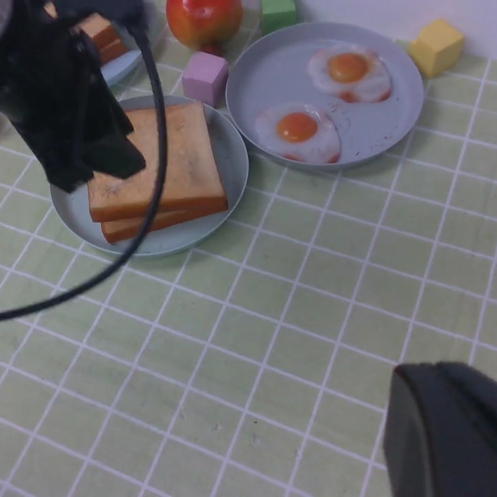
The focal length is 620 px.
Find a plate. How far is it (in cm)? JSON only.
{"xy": [269, 81], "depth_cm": 64.2}
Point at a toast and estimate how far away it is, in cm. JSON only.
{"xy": [192, 187], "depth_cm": 54.3}
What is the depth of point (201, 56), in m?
0.632
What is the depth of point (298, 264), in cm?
53.8
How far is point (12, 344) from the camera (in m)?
0.534
